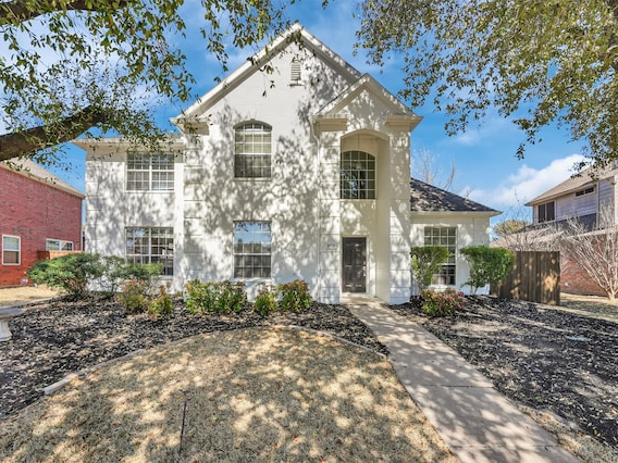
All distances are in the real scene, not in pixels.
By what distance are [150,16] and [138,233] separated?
9641mm

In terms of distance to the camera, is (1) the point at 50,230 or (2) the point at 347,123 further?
(1) the point at 50,230

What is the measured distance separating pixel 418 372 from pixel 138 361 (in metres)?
4.84

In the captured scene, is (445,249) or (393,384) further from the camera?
(445,249)

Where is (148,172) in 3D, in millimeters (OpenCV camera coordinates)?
(-6695, -2473, 12000)

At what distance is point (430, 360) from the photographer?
18.0ft

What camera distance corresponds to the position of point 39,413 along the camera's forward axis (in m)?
3.64

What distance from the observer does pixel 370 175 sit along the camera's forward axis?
11390 millimetres

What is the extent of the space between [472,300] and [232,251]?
8730 millimetres

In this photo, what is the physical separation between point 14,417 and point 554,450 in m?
6.37

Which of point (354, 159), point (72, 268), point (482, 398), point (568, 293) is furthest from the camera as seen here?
point (568, 293)

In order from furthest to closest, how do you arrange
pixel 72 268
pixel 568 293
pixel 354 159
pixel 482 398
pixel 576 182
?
1. pixel 576 182
2. pixel 568 293
3. pixel 354 159
4. pixel 72 268
5. pixel 482 398

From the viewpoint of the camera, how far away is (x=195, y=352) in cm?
543

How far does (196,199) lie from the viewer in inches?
397

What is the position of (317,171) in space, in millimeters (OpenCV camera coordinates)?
(271, -2119, 10278)

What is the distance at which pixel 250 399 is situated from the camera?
4017mm

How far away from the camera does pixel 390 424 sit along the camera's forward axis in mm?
3641

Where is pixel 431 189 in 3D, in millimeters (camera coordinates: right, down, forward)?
(5569, -1919, 13570)

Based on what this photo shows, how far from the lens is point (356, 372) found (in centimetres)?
489

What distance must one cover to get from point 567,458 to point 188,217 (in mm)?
10105

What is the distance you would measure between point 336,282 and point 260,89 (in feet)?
24.0

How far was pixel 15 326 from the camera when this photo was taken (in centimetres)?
688

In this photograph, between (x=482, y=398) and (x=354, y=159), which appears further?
(x=354, y=159)
